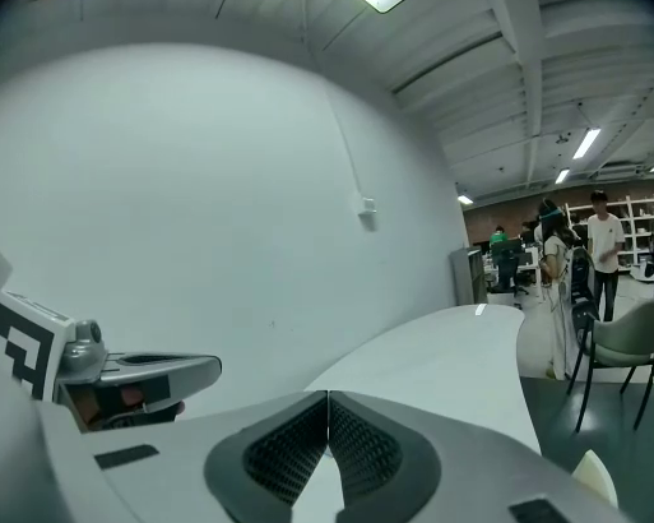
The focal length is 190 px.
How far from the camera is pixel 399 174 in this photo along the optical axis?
1163mm

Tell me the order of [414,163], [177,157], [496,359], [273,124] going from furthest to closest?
[414,163] > [273,124] > [177,157] > [496,359]

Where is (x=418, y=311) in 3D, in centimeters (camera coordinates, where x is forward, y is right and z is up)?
(104.0, 54.3, -28.4)

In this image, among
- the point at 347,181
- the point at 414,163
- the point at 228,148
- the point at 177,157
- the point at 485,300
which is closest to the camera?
the point at 177,157

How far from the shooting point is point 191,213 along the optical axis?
459mm

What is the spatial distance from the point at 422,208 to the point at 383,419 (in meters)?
1.460

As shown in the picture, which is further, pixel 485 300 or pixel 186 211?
pixel 485 300

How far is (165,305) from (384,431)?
1.735ft

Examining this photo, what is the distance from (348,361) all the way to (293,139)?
856 mm

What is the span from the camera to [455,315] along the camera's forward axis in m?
0.800

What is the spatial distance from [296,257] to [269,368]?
35.4 centimetres

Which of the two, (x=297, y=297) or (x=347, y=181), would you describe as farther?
(x=347, y=181)

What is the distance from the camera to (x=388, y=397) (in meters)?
0.381

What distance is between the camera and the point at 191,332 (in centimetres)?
40.3

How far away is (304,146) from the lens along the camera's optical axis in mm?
732

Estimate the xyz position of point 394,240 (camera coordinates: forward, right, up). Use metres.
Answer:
(0.986, 0.351, 0.116)

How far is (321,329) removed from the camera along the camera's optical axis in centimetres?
63.1

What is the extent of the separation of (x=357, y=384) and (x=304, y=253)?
1.453ft

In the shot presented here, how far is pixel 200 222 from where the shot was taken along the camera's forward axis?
18.53 inches

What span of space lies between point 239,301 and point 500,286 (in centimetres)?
398.6

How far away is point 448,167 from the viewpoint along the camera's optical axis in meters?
2.029

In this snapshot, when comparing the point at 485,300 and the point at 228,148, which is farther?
the point at 485,300

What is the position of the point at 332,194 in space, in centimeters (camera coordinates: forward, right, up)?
(77.4, 2.0, 27.1)
